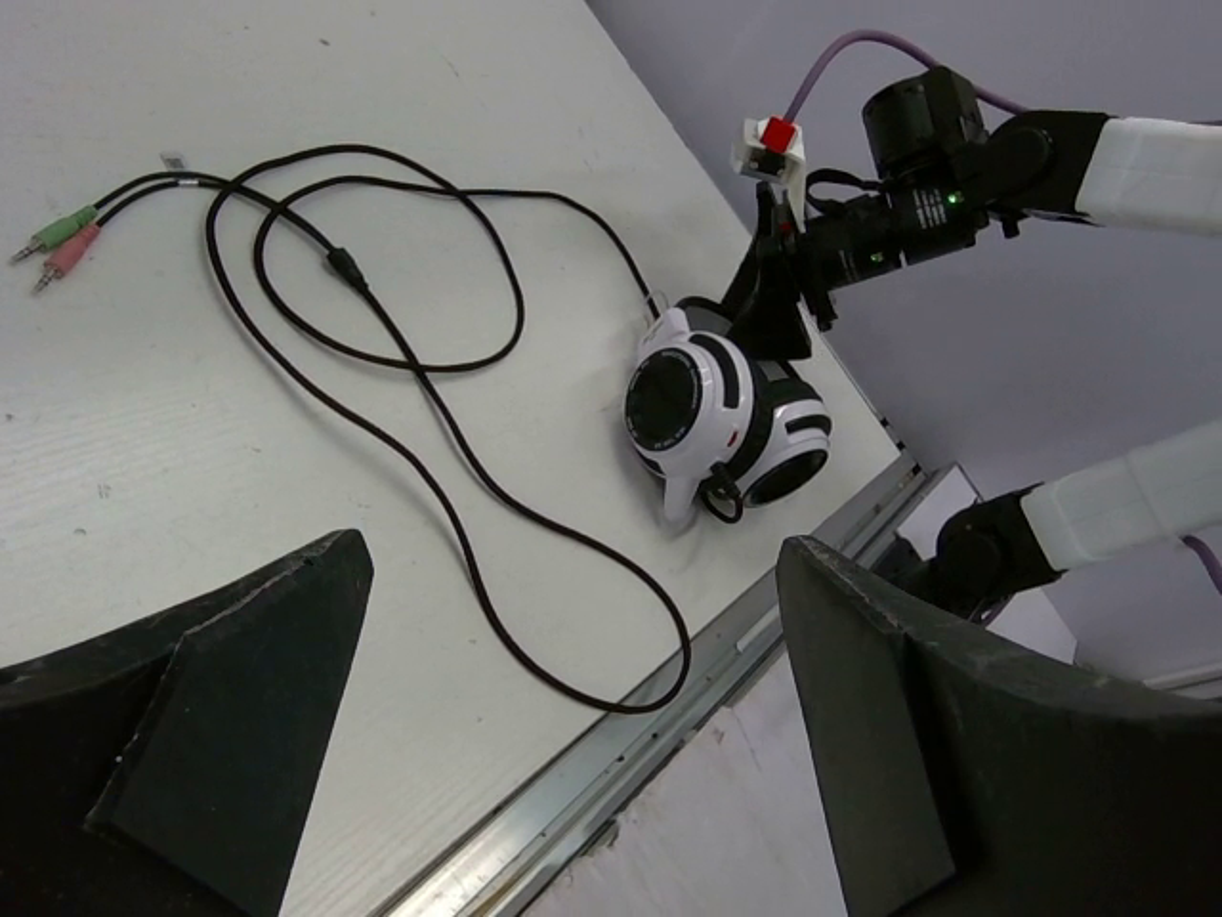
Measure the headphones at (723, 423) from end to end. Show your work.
Real size ≈ 14.6 cm
Edges: (666, 311), (765, 503)
Size in pixels = √((765 − 666)² + (503 − 311)²) = 216 px
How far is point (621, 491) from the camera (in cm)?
48.9
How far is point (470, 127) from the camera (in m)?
0.578
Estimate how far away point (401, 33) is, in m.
0.582
